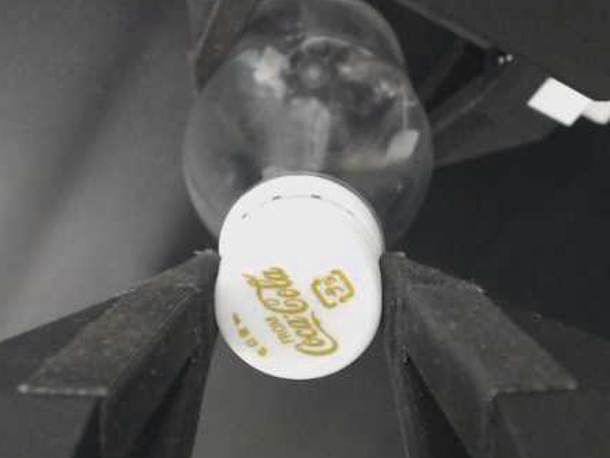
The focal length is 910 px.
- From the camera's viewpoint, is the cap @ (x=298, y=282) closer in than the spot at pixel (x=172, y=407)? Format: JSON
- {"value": false}
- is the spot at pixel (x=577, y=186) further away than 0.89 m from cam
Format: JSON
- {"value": false}
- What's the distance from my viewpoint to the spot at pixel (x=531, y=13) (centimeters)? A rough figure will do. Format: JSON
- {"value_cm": 16}
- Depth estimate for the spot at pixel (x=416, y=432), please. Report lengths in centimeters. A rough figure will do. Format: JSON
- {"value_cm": 13}
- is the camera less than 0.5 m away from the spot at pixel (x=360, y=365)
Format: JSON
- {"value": true}
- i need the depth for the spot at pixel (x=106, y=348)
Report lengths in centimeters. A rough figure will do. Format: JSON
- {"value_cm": 10}
